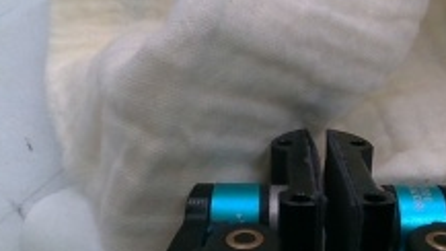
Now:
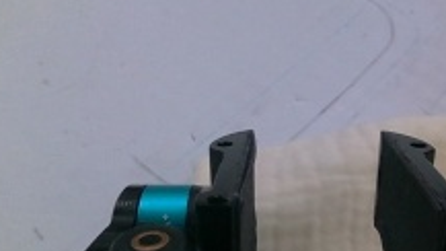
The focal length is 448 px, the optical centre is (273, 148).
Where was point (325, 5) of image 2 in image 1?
out of view
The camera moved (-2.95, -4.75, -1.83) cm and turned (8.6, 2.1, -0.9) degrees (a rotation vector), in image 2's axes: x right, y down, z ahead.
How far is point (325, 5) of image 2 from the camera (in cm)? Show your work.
In image 1: out of view, so can't triangulate
Depth: about 22.9 cm
